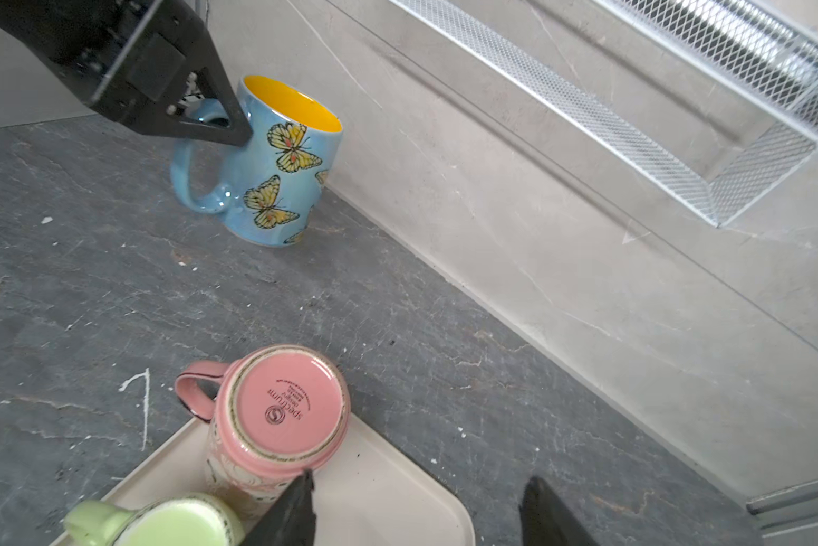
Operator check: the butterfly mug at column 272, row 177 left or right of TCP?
Left
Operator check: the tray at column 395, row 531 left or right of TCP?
Left
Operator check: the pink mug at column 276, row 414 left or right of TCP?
Left
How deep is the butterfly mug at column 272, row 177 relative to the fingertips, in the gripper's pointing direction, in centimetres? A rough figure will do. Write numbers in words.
Twenty-three centimetres
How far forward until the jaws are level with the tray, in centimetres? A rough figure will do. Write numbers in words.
Thirteen centimetres
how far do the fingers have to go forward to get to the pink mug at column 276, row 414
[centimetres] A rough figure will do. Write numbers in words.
Eleven centimetres
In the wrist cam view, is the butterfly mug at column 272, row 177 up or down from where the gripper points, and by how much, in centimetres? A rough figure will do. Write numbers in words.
Up three centimetres
